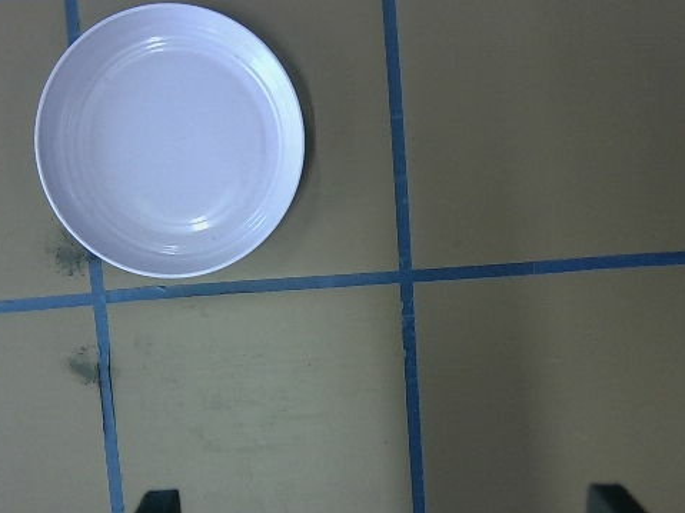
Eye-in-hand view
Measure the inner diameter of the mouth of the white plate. 18.8 centimeters
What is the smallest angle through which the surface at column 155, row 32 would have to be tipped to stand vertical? 54°
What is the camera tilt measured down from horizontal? 86°
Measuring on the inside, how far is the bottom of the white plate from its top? 2.2 centimeters
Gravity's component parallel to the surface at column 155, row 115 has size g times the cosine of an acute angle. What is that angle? 88°
